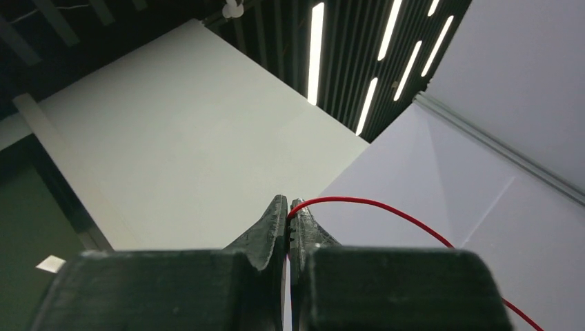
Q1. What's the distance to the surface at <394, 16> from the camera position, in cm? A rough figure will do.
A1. Depth: 219 cm.

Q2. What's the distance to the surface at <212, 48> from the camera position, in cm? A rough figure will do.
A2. Depth: 125 cm.

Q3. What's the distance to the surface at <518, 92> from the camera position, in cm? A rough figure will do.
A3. Depth: 73 cm.

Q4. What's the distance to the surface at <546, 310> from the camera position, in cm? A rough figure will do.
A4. Depth: 67 cm.

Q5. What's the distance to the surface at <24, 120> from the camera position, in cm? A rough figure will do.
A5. Depth: 111 cm.

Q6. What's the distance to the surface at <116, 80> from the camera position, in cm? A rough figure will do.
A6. Depth: 118 cm.

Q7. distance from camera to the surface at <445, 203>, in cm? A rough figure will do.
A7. Approximately 81 cm.

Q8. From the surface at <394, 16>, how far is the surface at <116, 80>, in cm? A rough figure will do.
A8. About 193 cm apart.

